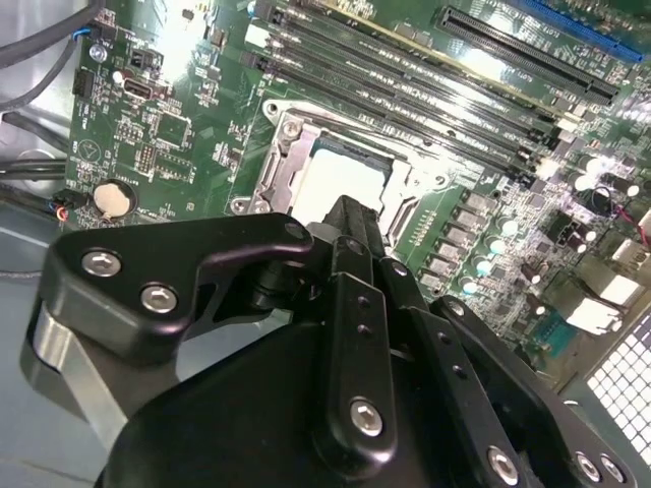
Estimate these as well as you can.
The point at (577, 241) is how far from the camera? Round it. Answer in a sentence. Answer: From the lens, the point at (577, 241) is about 0.22 m away.
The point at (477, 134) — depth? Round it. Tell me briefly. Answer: The point at (477, 134) is at a depth of 0.20 m.
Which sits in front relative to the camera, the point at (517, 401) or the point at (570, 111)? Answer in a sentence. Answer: Of the point at (517, 401) and the point at (570, 111), the shallower in depth is the point at (517, 401).
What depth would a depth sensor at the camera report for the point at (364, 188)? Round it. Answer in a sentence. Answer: Relative to the camera, the point at (364, 188) sits at a depth of 0.21 m.
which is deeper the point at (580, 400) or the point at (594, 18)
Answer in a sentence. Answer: Of the point at (580, 400) and the point at (594, 18), the more distant from the viewpoint is the point at (580, 400).
